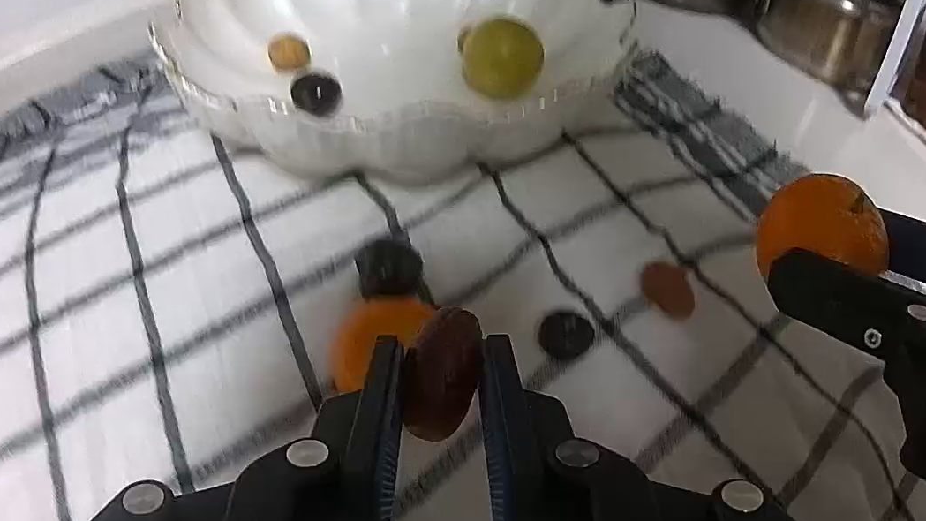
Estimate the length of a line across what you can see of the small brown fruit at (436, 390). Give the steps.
Physical size ≈ 3.1 cm
Opposite edges: (423, 438), (460, 309)
Size in the image = sqrt((460 - 423)^2 + (438 - 309)^2) = 134 px
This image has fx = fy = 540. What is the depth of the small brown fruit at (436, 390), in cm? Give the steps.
Depth = focal length * physical size / size in the image = 540 * 3.1 / 134 = 12.5 cm
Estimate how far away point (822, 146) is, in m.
0.331
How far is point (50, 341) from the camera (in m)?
0.196
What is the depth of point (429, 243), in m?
0.248
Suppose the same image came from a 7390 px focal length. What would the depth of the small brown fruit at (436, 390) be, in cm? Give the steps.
Depth = focal length * physical size / size in the image = 7390 * 3.1 / 134 = 171.0 cm
